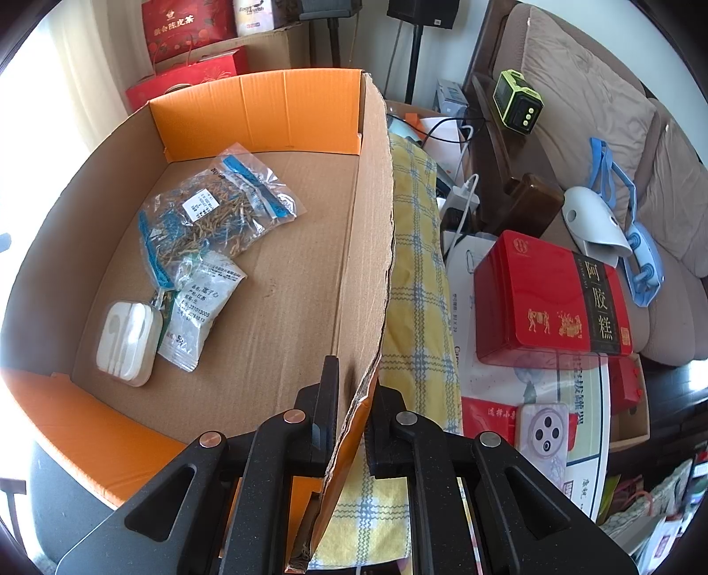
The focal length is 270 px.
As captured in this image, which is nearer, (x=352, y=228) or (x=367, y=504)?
(x=367, y=504)

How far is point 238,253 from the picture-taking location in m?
0.196

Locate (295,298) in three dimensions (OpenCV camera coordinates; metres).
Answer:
(-0.035, 0.003, 0.181)

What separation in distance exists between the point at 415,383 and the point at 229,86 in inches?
11.69

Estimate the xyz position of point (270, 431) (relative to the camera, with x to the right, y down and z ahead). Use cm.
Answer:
(-2.3, 4.0, 7.0)

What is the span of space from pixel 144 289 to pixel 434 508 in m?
0.237

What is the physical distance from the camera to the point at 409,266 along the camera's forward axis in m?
0.198

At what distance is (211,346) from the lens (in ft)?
0.538

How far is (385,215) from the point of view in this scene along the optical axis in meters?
0.099

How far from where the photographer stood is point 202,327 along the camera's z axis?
158 mm

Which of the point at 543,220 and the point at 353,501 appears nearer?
the point at 353,501

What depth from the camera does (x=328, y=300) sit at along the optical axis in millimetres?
180

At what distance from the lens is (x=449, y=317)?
20.4 centimetres

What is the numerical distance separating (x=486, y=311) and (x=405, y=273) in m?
0.116

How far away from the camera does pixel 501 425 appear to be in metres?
0.217

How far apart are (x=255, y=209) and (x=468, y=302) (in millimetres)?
232

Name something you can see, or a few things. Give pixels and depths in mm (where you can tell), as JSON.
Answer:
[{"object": "green-edged gadget", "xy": [517, 101], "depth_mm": 299}, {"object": "sofa", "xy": [588, 110]}]

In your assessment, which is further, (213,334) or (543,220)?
(543,220)
